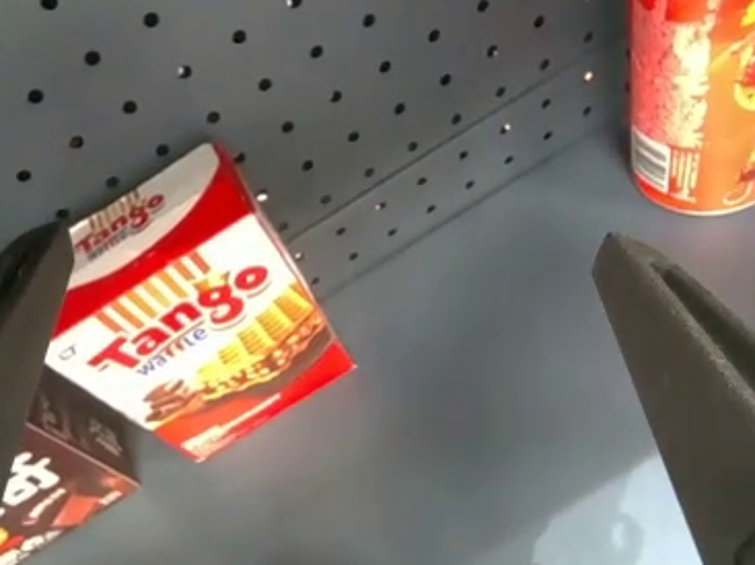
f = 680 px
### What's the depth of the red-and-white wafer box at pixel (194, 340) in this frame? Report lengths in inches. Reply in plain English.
It's 11.2 inches away.

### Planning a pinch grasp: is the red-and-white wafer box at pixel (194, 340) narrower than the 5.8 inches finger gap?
yes

